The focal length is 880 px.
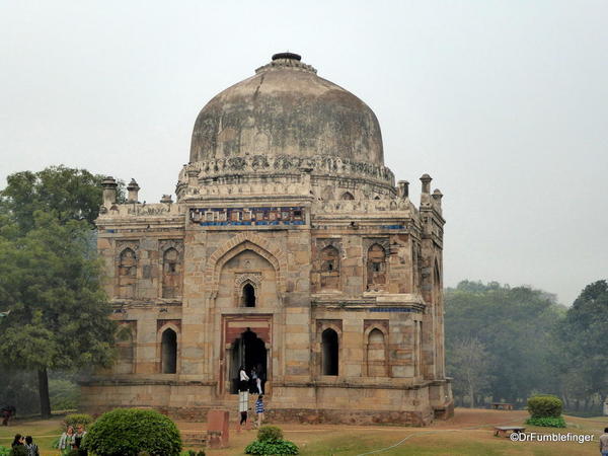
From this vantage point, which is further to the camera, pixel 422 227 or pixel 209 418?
pixel 422 227

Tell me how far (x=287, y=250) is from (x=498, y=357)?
34749 mm

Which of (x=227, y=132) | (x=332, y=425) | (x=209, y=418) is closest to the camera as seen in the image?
(x=209, y=418)

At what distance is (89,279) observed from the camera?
32.0 m

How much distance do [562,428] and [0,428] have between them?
18.5m

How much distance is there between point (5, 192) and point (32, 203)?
1196mm

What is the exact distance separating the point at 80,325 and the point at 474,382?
35.4 meters

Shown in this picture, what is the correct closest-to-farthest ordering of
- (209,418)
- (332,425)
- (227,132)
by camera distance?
(209,418)
(332,425)
(227,132)

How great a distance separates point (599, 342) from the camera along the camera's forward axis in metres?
55.4

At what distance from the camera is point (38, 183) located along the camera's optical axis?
36.0 m

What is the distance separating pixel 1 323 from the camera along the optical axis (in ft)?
96.5

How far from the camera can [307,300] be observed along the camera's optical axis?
97.1 ft

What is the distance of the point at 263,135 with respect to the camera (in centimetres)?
3366

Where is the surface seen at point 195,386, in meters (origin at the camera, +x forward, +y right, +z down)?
(29.72, -3.69, 5.37)

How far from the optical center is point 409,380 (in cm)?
2888

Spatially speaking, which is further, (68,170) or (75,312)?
(68,170)

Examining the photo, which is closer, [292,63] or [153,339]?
[153,339]

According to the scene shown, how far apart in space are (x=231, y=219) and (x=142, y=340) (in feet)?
17.6

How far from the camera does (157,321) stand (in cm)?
3103

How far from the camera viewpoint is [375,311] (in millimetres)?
29469

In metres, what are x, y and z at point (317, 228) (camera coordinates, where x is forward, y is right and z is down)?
(30.36, 0.47, 0.02)

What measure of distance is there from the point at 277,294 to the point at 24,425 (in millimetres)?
9737

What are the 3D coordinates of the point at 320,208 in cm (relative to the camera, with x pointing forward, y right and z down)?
(3070, 58, -69)
